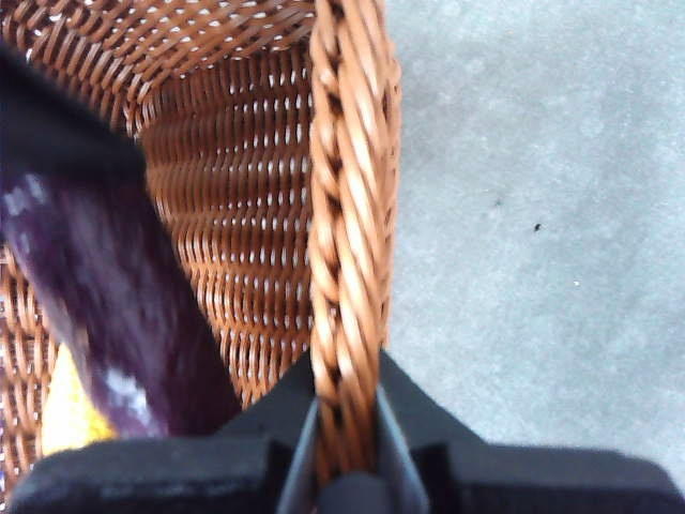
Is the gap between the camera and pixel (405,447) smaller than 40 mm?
No.
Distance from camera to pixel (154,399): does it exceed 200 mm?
No.
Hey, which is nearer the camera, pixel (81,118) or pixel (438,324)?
Pixel (81,118).
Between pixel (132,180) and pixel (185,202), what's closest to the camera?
Pixel (132,180).
